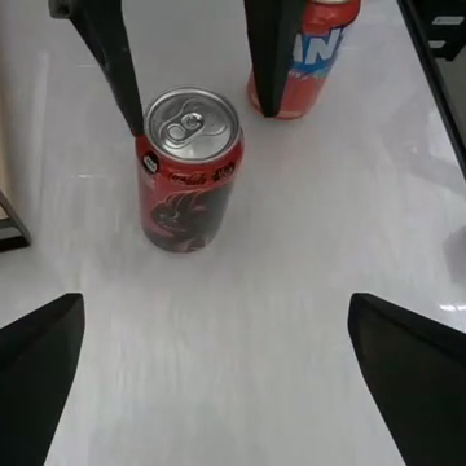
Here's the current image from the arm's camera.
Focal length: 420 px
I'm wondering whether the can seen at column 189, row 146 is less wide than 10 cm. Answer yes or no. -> yes
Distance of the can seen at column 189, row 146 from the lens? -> 22.9 cm
